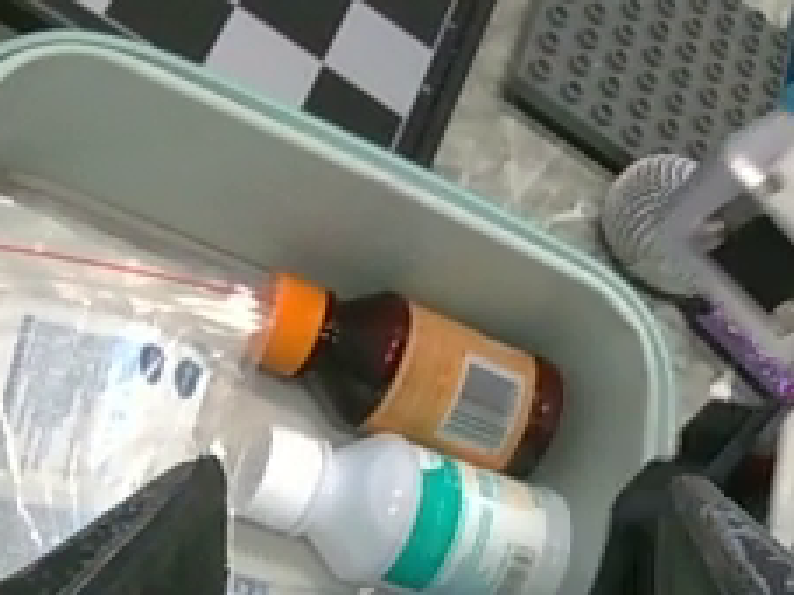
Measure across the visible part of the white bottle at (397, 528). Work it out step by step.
Real size ≈ 4.1 cm
Opposite edges: (380, 582), (424, 449)
Apparent size = √((424 - 380)² + (582 - 449)²) = 140 px
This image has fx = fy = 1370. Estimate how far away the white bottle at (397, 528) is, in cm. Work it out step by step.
Distance = focal length × real size / apparent size = 1370 × 4.1 / 140 = 40.1 cm
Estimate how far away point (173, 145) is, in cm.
39.2
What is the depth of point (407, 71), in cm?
50.5
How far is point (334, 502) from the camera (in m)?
0.396
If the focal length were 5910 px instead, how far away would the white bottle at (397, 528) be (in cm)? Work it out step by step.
Distance = focal length × real size / apparent size = 5910 × 4.1 / 140 = 173.1 cm
